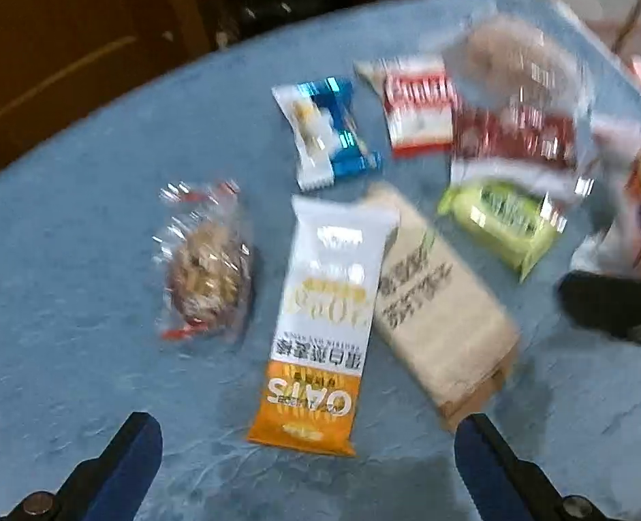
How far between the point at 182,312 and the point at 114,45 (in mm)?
1190

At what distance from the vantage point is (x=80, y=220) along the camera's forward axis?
25.7 cm

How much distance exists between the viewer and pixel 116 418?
207 millimetres

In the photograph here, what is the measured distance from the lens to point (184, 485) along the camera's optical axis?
0.635 ft

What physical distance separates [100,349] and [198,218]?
0.328 feet

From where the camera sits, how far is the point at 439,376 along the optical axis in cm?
20.2

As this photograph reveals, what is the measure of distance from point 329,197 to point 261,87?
0.366 ft

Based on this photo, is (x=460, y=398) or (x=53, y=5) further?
(x=53, y=5)

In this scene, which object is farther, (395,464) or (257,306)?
(257,306)

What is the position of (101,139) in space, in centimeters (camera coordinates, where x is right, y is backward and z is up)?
(-16.7, -28.4, 9.8)

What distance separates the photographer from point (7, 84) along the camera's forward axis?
2.975 ft

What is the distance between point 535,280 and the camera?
23.2cm

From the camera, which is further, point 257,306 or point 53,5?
point 53,5

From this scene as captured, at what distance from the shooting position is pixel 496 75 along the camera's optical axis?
25.3 cm

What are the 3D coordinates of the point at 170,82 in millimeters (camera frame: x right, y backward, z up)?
(-119, -304, 147)

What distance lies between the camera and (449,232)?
24.5cm

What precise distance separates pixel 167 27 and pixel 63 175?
105.7cm

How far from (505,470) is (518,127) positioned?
230 millimetres

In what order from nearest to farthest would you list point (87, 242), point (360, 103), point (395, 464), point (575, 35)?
point (395, 464), point (87, 242), point (360, 103), point (575, 35)

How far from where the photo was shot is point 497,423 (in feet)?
0.664

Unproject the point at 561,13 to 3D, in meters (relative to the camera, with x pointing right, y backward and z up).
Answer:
(0.267, -0.348, 0.282)

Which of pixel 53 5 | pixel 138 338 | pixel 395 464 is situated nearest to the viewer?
pixel 395 464

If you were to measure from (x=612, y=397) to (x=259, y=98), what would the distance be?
0.313 meters
